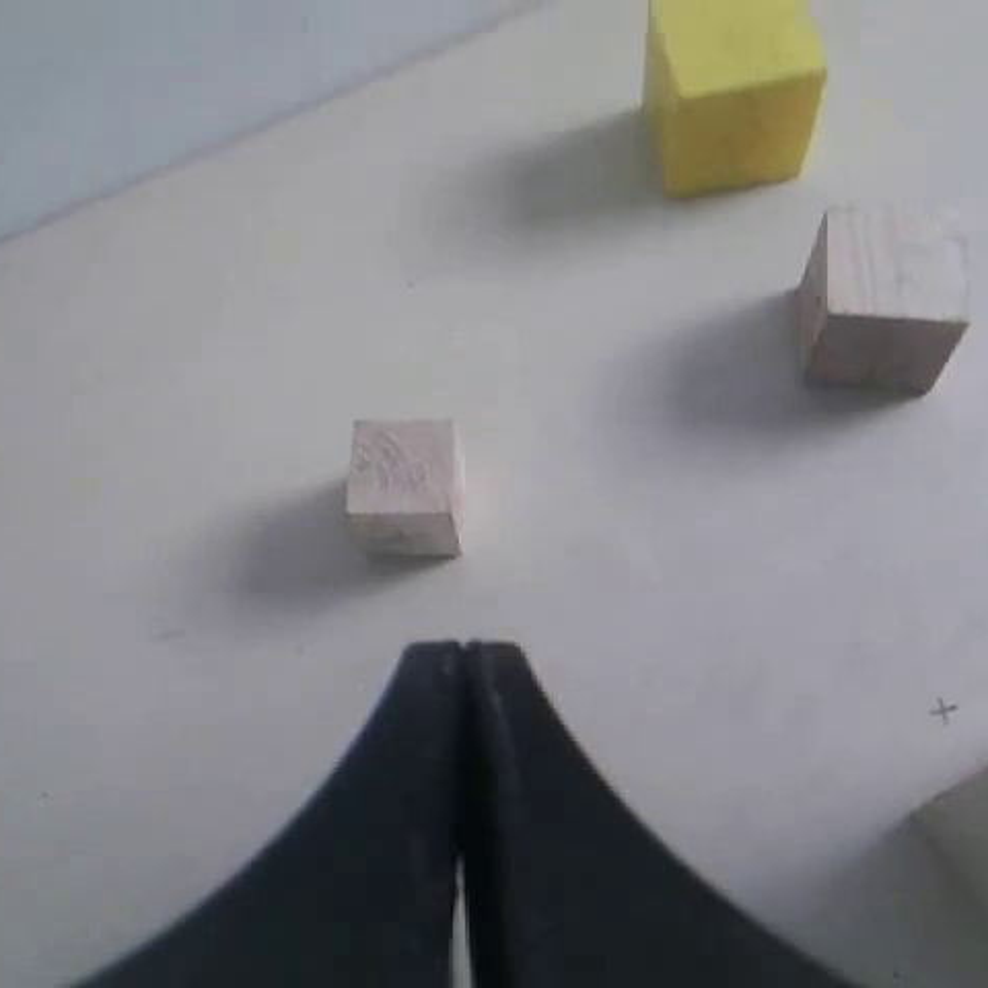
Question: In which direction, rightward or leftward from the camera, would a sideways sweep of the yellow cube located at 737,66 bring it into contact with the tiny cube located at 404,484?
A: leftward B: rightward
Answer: A

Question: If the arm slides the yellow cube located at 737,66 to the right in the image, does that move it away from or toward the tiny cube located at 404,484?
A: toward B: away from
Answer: B

